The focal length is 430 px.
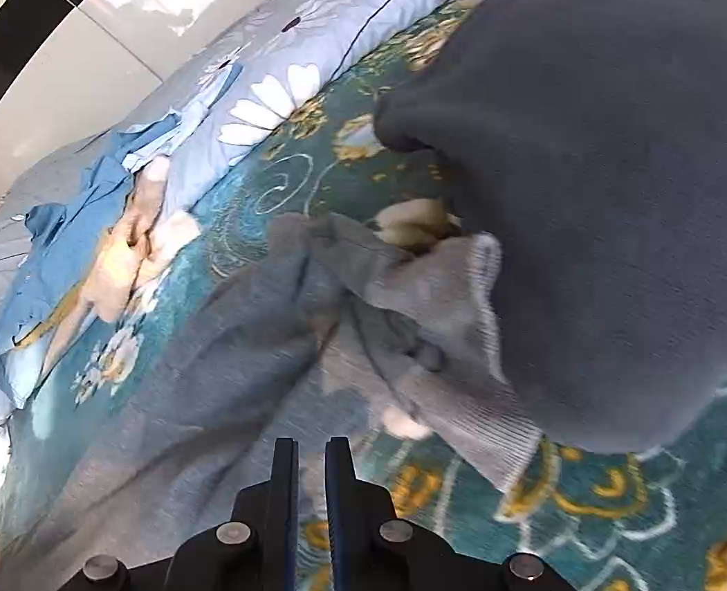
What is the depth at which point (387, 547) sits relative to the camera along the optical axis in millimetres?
69

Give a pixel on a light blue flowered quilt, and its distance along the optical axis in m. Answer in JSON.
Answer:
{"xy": [307, 11], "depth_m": 0.536}

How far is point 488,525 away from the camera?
0.155m

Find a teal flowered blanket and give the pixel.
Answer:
[653, 523]

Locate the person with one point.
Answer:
[653,156]

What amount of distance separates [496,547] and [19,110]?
6.746 feet

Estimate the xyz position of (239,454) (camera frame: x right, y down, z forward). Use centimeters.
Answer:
(-6.0, 7.8, 19.3)

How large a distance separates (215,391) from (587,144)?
199 mm

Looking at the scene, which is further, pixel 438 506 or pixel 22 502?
pixel 22 502

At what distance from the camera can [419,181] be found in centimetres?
29.7

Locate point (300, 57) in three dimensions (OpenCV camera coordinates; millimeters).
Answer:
(-67, -295, 460)

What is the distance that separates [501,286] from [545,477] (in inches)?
3.32

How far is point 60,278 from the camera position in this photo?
1.665 ft

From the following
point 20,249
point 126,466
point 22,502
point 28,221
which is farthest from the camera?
point 20,249

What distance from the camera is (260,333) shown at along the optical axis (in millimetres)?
207

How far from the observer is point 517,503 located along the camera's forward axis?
155mm

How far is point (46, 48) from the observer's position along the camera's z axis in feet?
3.763

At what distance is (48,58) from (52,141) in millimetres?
388

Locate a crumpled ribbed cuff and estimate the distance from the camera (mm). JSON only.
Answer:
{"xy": [452, 308], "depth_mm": 144}

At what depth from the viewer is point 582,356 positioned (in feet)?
0.369

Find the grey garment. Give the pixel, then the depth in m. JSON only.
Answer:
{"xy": [224, 364], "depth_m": 0.204}

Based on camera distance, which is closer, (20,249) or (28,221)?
(28,221)
